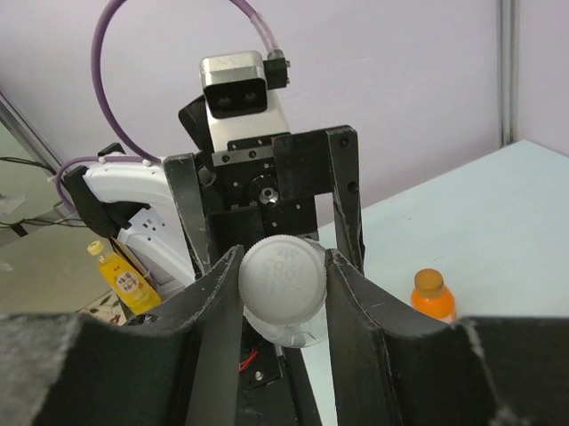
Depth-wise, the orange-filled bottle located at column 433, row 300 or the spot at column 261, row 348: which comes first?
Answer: the orange-filled bottle located at column 433, row 300
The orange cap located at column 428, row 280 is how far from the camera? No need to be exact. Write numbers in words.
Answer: twenty inches
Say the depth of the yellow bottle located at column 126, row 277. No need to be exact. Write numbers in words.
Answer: thirty inches
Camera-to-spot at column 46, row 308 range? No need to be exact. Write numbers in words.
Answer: thirty-six inches
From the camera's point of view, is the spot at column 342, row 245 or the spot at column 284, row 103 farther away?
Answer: the spot at column 284, row 103
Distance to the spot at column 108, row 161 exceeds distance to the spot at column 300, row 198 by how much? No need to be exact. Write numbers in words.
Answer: nine inches
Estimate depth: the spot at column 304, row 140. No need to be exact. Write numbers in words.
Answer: ten inches
